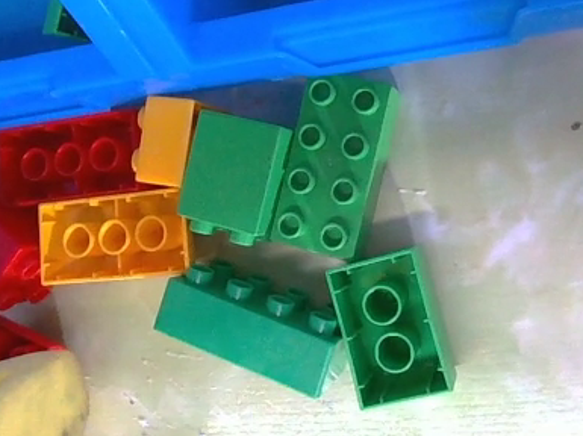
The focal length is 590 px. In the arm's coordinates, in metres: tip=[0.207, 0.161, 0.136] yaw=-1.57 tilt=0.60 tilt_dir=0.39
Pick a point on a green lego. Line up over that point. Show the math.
Green lego: at (383, 300)
Spot straight below the gripper: (462, 280)
Error right in the image: about -0.026 m
Error up in the image: about -0.006 m
Image right, in the arm's axes = (cos(yaw), sin(yaw)) = (cos(-1.57), sin(-1.57)) = (0.001, -1.000)
Image up, in the arm's axes = (-sin(yaw), cos(yaw)) = (1.000, 0.001)
Move = error right * image right + error up * image up = -0.026 * (0.001, -1.000) + (-0.006) * (1.000, 0.001) = (-0.006, 0.026) m
New position = tip + move = (0.207, 0.161) + (-0.006, 0.026) = (0.201, 0.187) m
Distance to move = sqrt((-0.006)^2 + 0.026^2) = 0.027 m
Lined up to begin with (within 0.02 m)? 0.027 >= 0.02, so no
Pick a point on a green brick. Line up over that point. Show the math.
Green brick: at (347, 120)
Spot straight below the gripper: (462, 280)
Error right in the image: about -0.036 m
Error up in the image: about 0.057 m
Image right, in the arm's axes = (cos(yaw), sin(yaw)) = (cos(-1.57), sin(-1.57)) = (0.001, -1.000)
Image up, in the arm's axes = (-sin(yaw), cos(yaw)) = (1.000, 0.001)
Move = error right * image right + error up * image up = -0.036 * (0.001, -1.000) + 0.057 * (1.000, 0.001) = (0.057, 0.036) m
New position = tip + move = (0.207, 0.161) + (0.057, 0.036) = (0.264, 0.197) m
Distance to move = sqrt(0.057^2 + 0.036^2) = 0.067 m
Lined up to begin with (within 0.02 m)? 0.067 >= 0.02, so no
